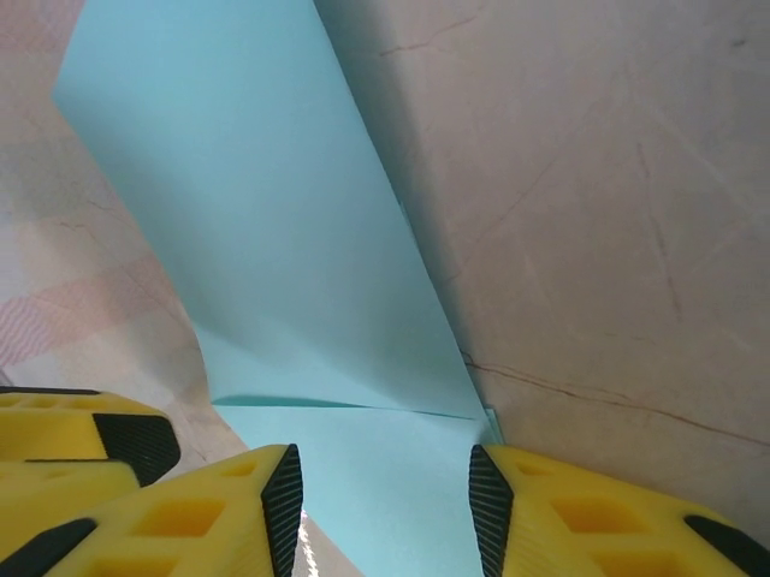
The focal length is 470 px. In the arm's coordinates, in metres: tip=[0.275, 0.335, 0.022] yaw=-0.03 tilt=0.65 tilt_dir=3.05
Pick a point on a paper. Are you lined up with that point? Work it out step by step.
Paper: at (212, 108)
Where the gripper would land, going straight down: (418, 436)
Error right in the image: about -0.054 m
Error up in the image: about 0.065 m
Image right, in the arm's axes = (cos(yaw), sin(yaw)) = (cos(-0.03), sin(-0.03)) = (1.000, -0.030)
Image up, in the arm's axes = (-sin(yaw), cos(yaw)) = (0.030, 1.000)
Move = error right * image right + error up * image up = -0.054 * (1.000, -0.030) + 0.065 * (0.030, 1.000) = (-0.052, 0.067) m
New position = tip + move = (0.275, 0.335) + (-0.052, 0.067) = (0.223, 0.402) m
Length of the move = sqrt((-0.052)^2 + 0.067^2) = 0.085 m
Lined up (within 0.02 m)? 0.085 >= 0.02, so no
